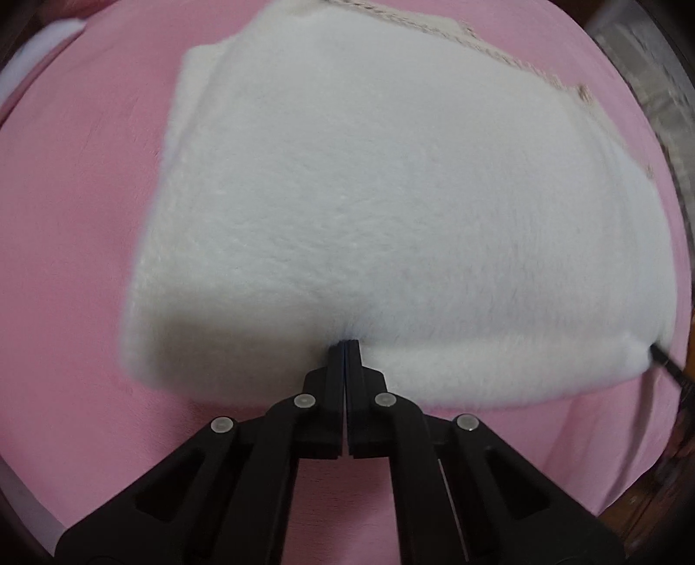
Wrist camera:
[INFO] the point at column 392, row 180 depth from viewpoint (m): 0.126
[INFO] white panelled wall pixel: Not visible
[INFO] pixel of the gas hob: Not in view
